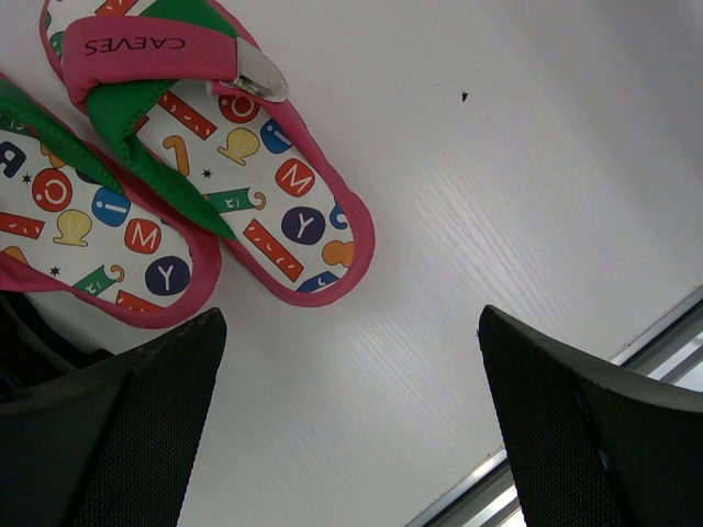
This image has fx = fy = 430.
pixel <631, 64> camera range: 31.6 centimetres.
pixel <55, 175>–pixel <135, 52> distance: 10.1 centimetres.
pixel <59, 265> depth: 25.6 centimetres.
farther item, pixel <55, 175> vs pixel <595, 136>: Pixel <595, 136>.
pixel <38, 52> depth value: 28.3 centimetres.
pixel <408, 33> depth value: 30.2 centimetres.
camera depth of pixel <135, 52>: 20.7 centimetres.
